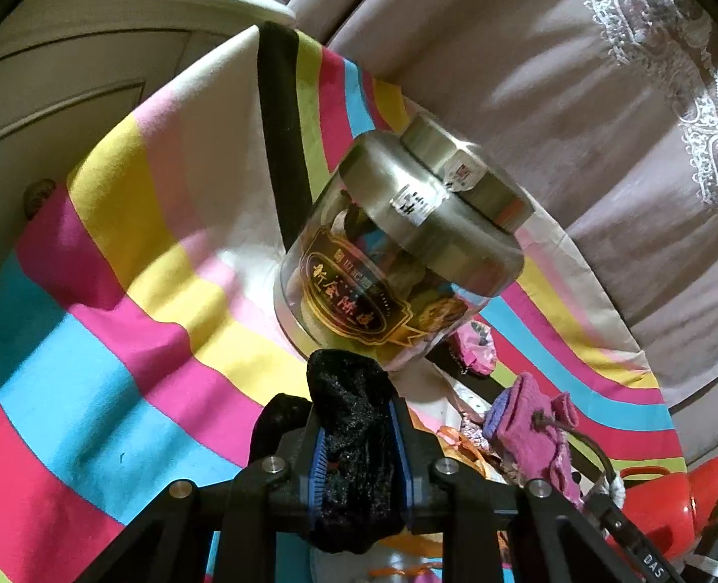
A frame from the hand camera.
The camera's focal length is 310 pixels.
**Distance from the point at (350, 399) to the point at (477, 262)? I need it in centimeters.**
9.4 cm

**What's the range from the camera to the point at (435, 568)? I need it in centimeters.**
12.4 cm

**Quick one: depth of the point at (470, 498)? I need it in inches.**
2.3 in

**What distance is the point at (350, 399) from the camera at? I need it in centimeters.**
10.2 cm

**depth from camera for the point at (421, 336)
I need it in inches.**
7.3 in

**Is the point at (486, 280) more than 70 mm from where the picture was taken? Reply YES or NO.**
YES

